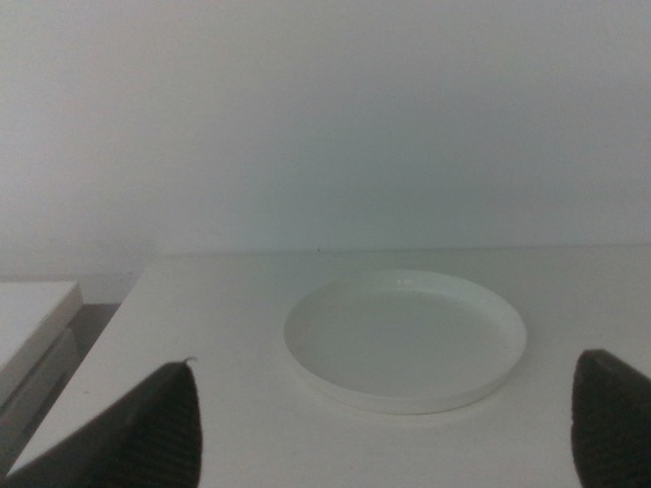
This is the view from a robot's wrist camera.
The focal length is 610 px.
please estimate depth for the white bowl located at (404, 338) about 0.477 m
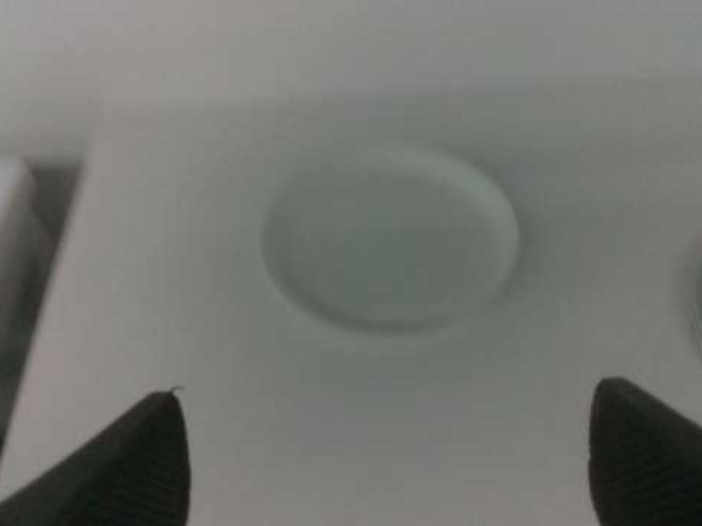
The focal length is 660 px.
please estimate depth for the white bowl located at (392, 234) about 0.487 m
